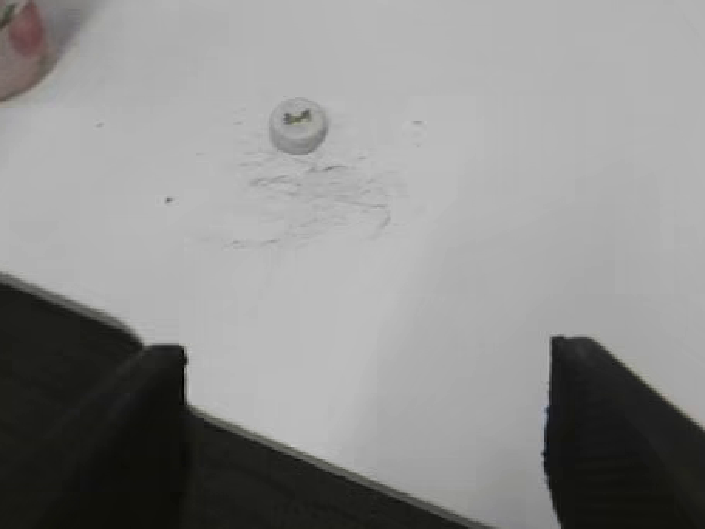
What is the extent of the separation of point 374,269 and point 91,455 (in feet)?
0.978

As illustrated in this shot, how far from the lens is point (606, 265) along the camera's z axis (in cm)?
38.6

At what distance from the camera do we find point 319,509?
1264 millimetres

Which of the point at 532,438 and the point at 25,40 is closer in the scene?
the point at 532,438

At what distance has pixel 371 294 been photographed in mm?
375

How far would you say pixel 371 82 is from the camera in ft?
1.424

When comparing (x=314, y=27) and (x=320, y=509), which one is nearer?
(x=314, y=27)

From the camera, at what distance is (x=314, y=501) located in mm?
1270

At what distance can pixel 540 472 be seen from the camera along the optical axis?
0.339 m

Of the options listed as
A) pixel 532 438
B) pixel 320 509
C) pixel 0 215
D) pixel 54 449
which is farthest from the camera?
pixel 320 509

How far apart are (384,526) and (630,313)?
0.973 meters

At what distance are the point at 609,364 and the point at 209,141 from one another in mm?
335

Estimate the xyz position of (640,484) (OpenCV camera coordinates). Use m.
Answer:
(0.032, 0.025, 0.085)

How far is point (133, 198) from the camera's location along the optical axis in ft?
1.292

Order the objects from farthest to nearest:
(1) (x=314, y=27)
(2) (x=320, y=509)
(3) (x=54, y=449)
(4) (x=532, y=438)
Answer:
1. (2) (x=320, y=509)
2. (1) (x=314, y=27)
3. (4) (x=532, y=438)
4. (3) (x=54, y=449)

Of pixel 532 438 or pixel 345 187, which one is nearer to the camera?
pixel 532 438

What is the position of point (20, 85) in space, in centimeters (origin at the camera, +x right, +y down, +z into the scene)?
(-17.8, -9.6, 41.5)

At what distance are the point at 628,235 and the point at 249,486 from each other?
1012mm

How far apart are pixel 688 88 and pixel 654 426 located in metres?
0.403

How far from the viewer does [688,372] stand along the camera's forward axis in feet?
1.186

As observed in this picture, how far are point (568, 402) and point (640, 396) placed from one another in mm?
14

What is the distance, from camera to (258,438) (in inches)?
13.95

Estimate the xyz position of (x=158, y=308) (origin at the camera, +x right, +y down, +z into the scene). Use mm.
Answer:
(-92, 21, 368)
